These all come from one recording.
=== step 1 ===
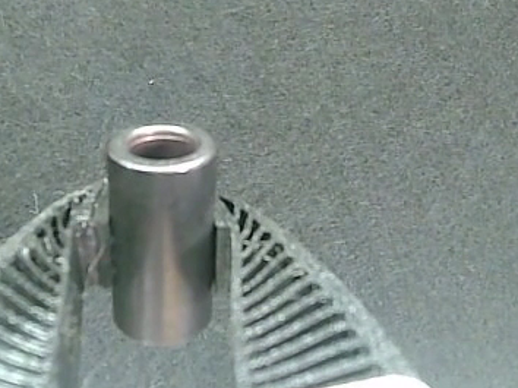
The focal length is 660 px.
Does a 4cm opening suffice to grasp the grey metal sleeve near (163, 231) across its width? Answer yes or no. Yes
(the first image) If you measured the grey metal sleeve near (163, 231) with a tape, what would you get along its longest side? Around 4.1cm
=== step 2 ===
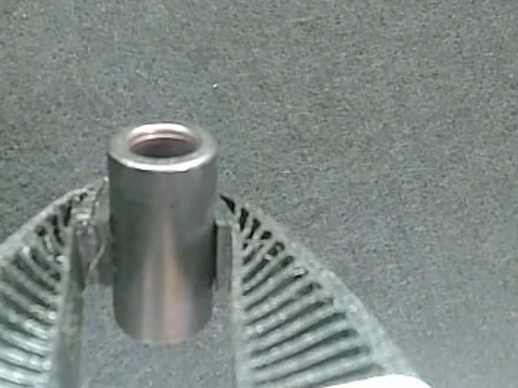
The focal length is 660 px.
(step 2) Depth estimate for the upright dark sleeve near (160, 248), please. Around 11.7cm
